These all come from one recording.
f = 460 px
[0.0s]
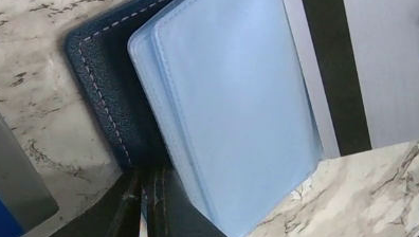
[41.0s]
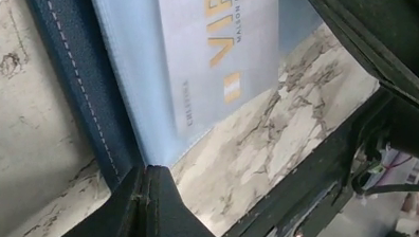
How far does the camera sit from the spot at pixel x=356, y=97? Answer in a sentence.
I'd estimate 375mm.
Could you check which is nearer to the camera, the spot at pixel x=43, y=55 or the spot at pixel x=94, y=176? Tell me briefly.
The spot at pixel x=43, y=55.
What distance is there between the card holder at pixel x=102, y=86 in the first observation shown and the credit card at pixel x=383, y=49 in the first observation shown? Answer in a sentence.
They're about 102mm apart.
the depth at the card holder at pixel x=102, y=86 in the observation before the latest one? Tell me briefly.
Depth: 129mm.
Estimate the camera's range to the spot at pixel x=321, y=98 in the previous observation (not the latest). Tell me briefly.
Somewhere near 180mm.
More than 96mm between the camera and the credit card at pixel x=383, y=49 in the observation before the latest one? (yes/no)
yes
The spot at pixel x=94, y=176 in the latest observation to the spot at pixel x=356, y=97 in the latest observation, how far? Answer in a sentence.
It comes to 272mm.
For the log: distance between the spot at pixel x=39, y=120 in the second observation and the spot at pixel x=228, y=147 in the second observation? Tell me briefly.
Approximately 117mm.
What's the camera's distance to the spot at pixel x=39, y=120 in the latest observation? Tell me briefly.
126mm, roughly.
